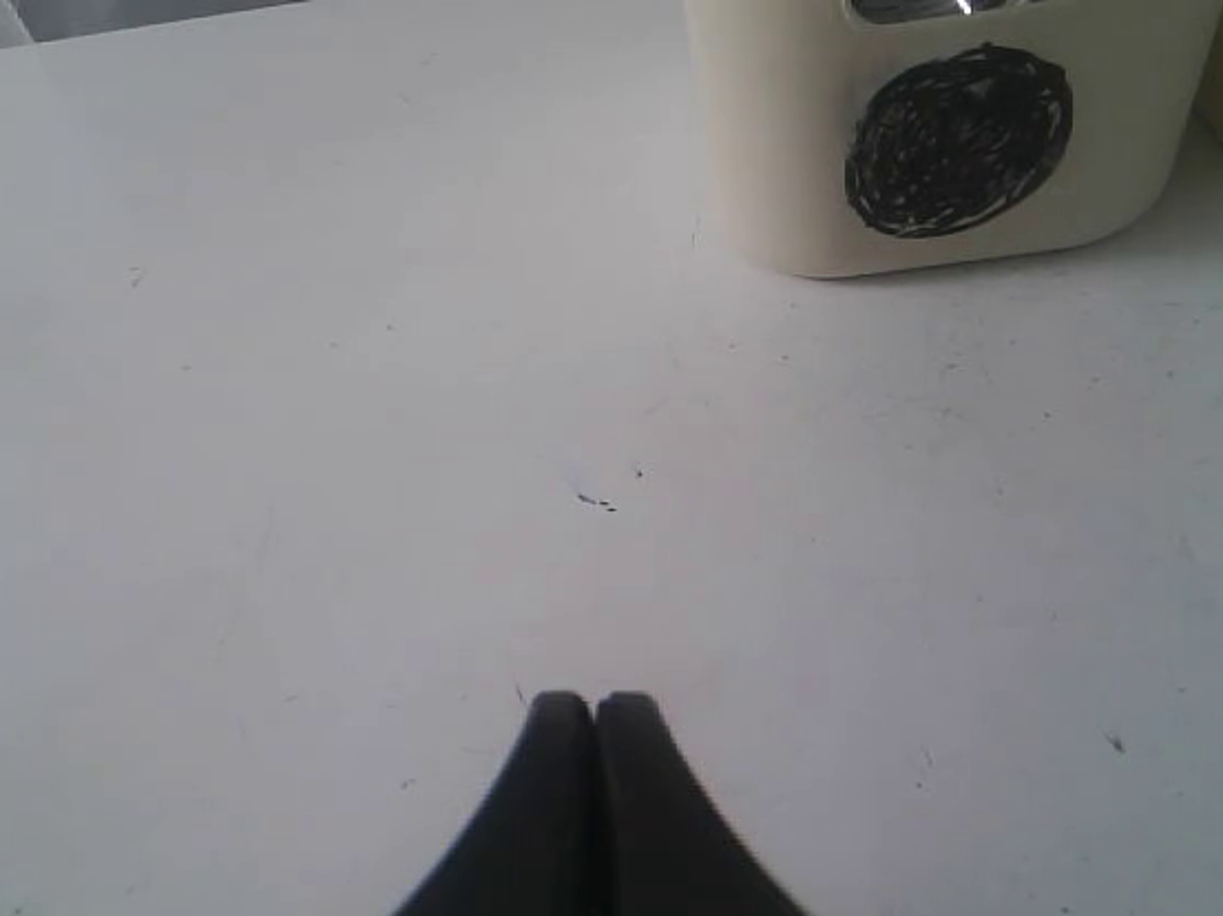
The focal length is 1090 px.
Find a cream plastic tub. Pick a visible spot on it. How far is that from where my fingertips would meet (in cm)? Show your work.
Where the fingertips would meet: pixel (592, 772), depth ≈ 12.0 cm
Cream plastic tub: pixel (1011, 131), depth ≈ 32.6 cm
Ahead = object depth - fingertip depth = 32.6 - 12.0 = 20.6 cm
Right of the fingertips ≈ 12.7 cm
Down from the fingertips ≈ -13.6 cm
Total distance = √(ahead² + right² + down²) = √(20.6² + 12.7² + (-13.6)²) = 27.8 cm
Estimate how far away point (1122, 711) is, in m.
0.247
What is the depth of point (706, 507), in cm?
31.1
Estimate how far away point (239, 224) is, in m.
0.472
